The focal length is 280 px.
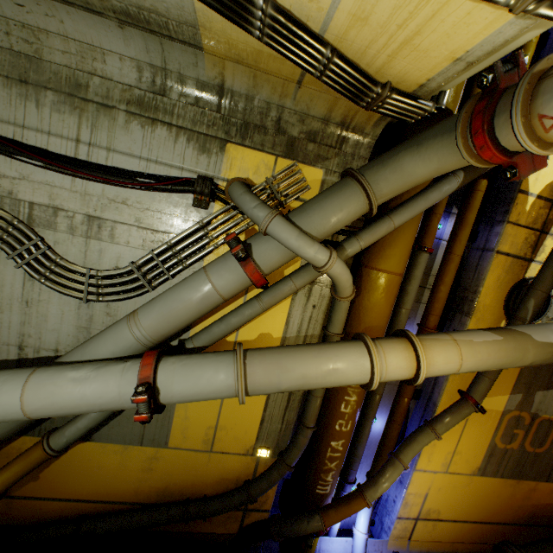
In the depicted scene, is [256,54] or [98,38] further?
[98,38]

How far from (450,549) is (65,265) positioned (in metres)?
8.46

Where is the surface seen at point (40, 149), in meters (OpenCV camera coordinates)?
(-2.68, -1.44, 3.13)

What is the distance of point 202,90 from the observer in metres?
3.28

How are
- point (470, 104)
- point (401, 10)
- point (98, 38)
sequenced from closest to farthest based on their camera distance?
point (401, 10), point (470, 104), point (98, 38)

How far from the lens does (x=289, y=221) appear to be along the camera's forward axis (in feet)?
9.71

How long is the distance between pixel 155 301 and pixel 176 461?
2.84 metres

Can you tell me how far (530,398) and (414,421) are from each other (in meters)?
2.08

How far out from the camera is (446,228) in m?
4.60

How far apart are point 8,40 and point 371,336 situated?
554 cm

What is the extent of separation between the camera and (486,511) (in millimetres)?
5441

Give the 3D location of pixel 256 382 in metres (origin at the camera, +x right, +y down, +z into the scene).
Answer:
(-0.21, 1.09, 2.85)

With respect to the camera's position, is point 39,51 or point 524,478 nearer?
point 39,51

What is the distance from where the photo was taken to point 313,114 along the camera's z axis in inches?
135

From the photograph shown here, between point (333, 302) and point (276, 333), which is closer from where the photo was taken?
point (333, 302)

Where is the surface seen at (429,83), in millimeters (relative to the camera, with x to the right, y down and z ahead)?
(1398, -1771, 2535)

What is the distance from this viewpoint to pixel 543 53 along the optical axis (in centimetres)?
418

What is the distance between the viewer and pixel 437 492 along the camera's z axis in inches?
203

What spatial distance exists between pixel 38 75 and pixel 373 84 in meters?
3.62

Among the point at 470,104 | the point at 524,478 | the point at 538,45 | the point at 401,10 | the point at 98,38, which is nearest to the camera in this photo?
the point at 401,10

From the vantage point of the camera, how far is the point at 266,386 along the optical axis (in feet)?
9.43

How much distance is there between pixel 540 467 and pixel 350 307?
5.39 meters

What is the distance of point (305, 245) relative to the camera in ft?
9.58
